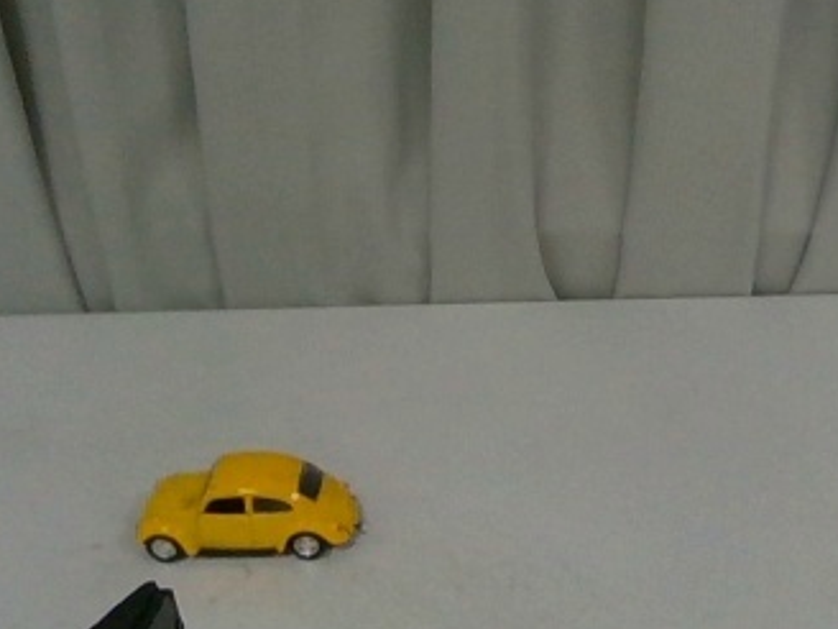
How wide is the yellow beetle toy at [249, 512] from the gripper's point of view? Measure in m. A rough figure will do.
0.05m

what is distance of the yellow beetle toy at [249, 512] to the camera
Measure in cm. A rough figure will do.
46cm

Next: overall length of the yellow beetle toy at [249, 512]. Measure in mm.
102mm

